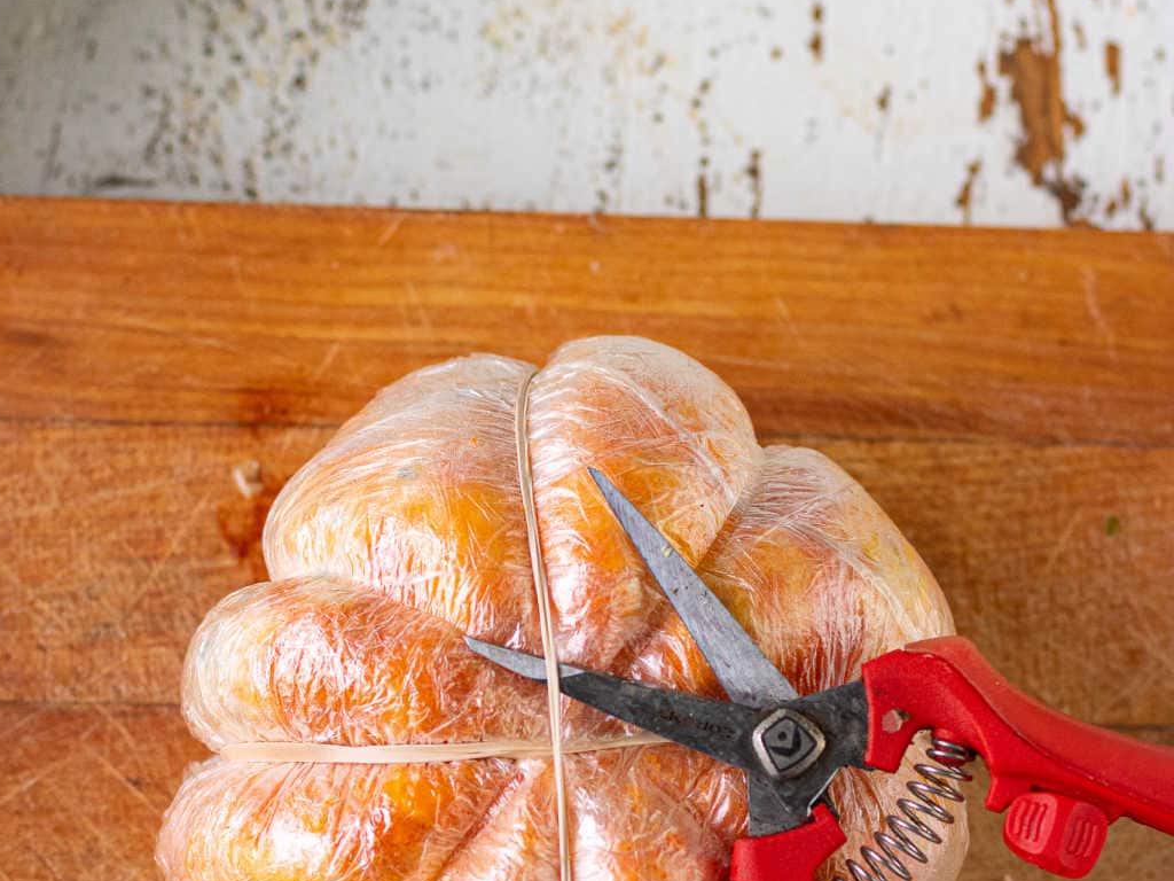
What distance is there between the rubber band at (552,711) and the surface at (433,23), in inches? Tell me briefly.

Roughly 7.8 inches.

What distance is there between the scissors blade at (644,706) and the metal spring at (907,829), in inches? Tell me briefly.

Roughly 1.9 inches.

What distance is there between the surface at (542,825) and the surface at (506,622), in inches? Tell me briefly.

Roughly 1.2 inches.

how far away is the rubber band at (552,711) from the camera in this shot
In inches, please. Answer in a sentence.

The depth is 12.8 inches.

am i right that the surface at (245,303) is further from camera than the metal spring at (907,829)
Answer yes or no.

Yes

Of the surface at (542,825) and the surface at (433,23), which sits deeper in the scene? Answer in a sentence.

The surface at (433,23), it's more distant.

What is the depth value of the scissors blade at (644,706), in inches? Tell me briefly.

Close to 12.8 inches.

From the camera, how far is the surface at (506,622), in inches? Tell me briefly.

Roughly 13.0 inches from the viewpoint.

